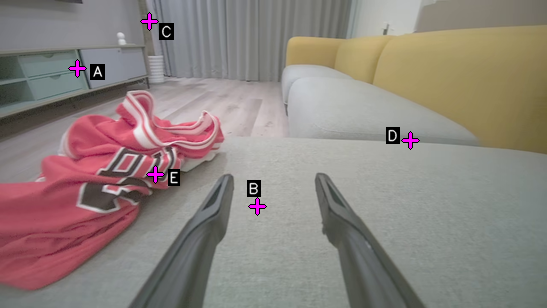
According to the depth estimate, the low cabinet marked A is 158 centimeters from the camera.
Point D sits 61 centimeters from the camera.
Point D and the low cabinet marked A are 229 centimeters apart.
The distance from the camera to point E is 22 centimeters.
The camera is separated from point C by 286 centimeters.
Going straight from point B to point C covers 375 centimeters.
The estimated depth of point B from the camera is 24 centimeters.
